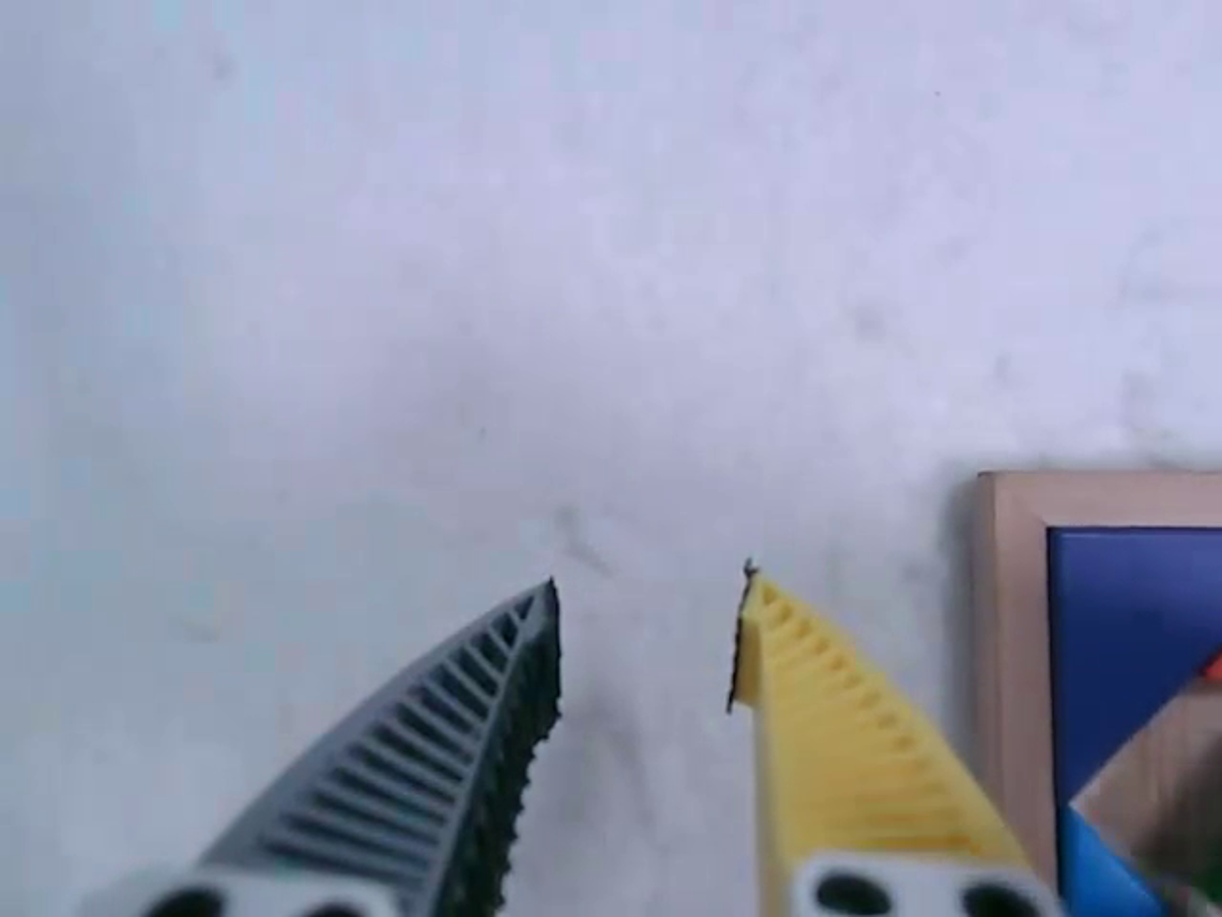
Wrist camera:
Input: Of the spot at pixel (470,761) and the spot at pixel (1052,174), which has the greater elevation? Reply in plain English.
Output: The spot at pixel (470,761) is higher.
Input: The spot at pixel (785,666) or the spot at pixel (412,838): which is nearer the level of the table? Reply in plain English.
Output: The spot at pixel (785,666) is lower.
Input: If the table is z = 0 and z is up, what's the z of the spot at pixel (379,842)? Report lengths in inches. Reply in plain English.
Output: Its height is 3.2 in.
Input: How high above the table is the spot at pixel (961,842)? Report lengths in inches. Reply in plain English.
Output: Its height is 3.0 in.
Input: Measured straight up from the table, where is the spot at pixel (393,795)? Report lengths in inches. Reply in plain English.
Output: Its height is 3.0 in.
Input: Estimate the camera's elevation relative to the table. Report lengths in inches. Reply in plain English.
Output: It's 6.4 in up.
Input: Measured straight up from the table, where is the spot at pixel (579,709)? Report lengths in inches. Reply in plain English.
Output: It's 0.0 in up.
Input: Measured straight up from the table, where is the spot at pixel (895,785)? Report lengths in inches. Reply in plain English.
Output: It's 2.8 in up.
